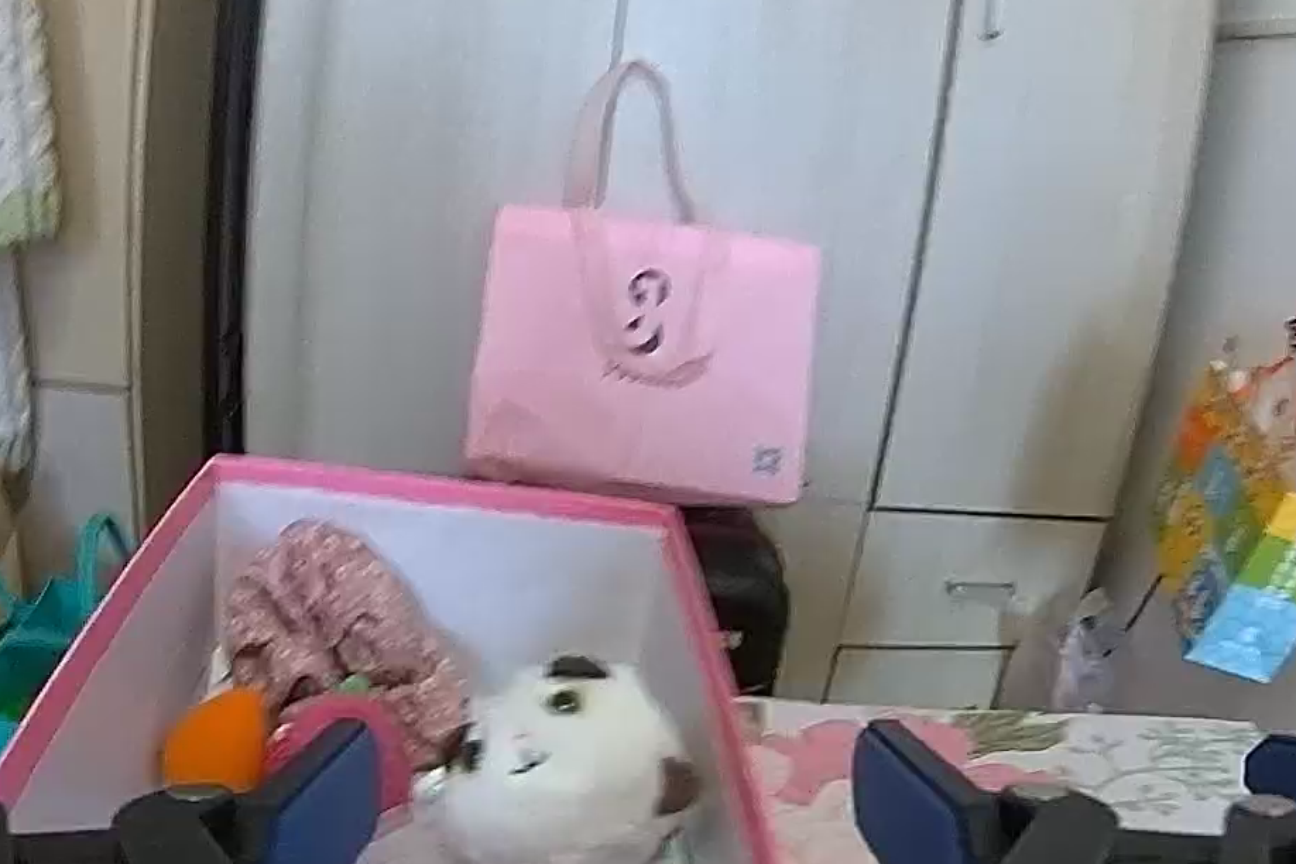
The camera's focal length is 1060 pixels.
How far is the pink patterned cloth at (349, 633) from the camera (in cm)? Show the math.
True size ≈ 10.4 cm
Endpoints: (229, 587), (462, 677)
Size in the image = √((462 − 229)² + (677 − 587)²) = 250 px
Depth = focal length × true size / size in the image = 1060 × 10.4 / 250 = 44.1 cm
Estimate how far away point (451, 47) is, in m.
0.948
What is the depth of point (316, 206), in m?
0.993
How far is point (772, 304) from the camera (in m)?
0.977
